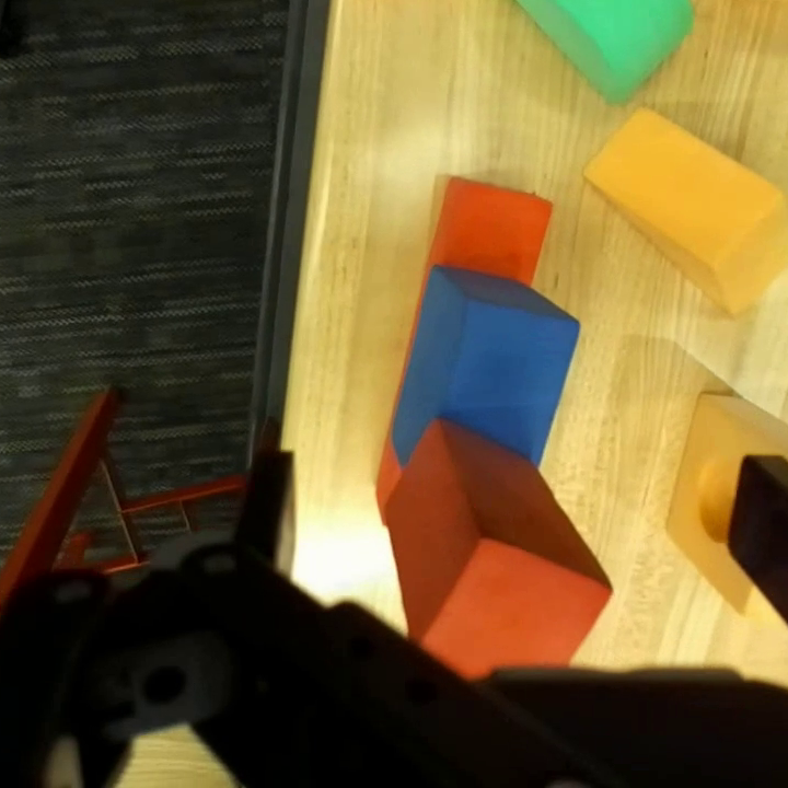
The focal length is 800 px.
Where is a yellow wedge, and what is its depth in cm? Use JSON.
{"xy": [693, 203], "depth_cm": 31.4}
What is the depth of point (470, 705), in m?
0.081
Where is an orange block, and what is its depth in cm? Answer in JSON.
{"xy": [517, 601], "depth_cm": 18.7}
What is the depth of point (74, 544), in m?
1.358
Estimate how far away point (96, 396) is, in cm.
128.6
